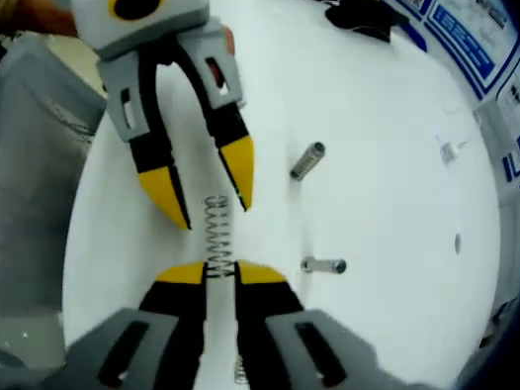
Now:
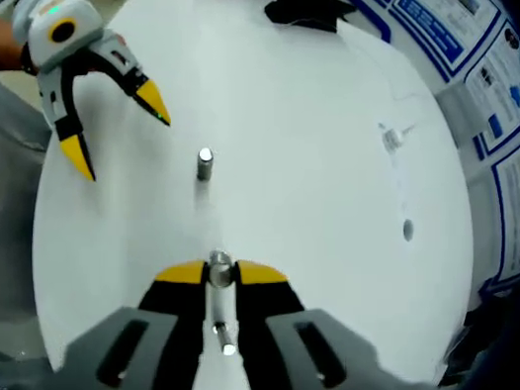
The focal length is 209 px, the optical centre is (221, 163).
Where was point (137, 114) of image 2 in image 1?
hidden
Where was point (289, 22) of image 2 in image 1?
[350, 27]
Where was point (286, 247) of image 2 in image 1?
[370, 256]
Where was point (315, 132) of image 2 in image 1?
[390, 138]
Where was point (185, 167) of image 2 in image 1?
[275, 164]
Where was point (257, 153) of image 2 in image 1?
[345, 155]
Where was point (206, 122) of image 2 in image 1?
[292, 117]
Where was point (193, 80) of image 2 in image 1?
[272, 73]
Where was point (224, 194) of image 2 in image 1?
[317, 197]
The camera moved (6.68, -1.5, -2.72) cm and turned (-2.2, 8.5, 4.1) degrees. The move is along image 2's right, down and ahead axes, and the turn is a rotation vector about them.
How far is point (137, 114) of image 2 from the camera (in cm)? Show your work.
In image 1: hidden, so can't triangulate
Estimated depth ≈ 26.6 cm
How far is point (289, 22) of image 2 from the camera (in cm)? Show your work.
In image 1: (350, 27)
Lens distortion: too large to triangulate
Estimated depth ≈ 41.0 cm
